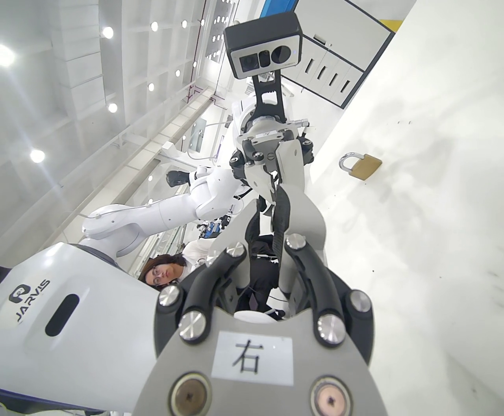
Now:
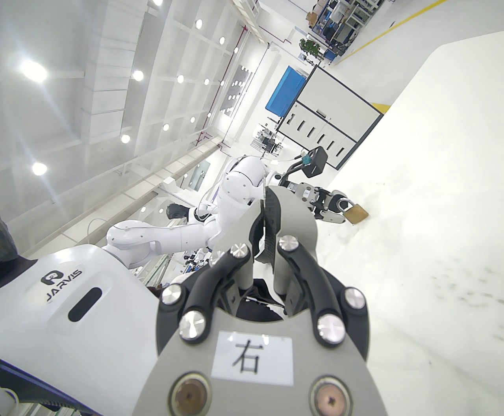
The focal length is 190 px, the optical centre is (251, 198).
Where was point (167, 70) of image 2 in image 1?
[138, 18]
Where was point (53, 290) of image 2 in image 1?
[22, 308]
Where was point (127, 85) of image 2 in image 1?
[99, 46]
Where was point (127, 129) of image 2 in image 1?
[111, 97]
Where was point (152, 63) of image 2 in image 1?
[120, 13]
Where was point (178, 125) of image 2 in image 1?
[164, 82]
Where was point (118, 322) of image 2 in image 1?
[103, 326]
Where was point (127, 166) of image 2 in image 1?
[122, 136]
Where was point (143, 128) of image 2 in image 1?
[128, 92]
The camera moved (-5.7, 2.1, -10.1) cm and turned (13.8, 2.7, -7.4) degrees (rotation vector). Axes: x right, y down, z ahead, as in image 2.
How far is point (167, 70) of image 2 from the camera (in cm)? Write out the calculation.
In image 1: (138, 18)
Lens distortion: too large to triangulate
Estimated depth: about 395.0 cm
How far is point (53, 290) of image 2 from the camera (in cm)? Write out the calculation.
In image 1: (22, 308)
Lens distortion: too large to triangulate
Estimated depth: about 30.2 cm
